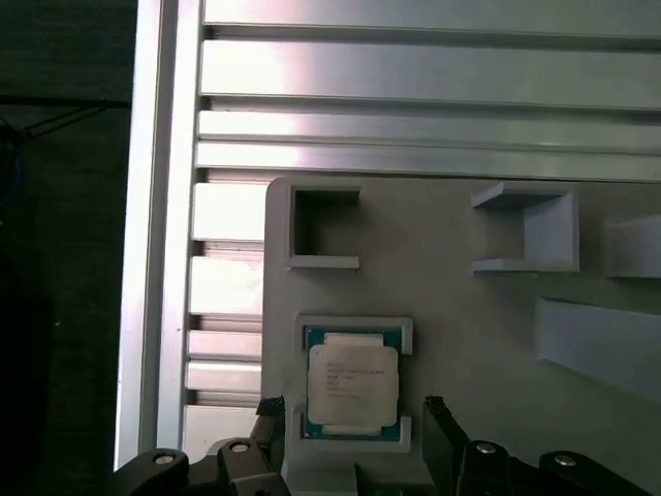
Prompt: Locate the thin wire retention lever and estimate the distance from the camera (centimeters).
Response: Not in the image

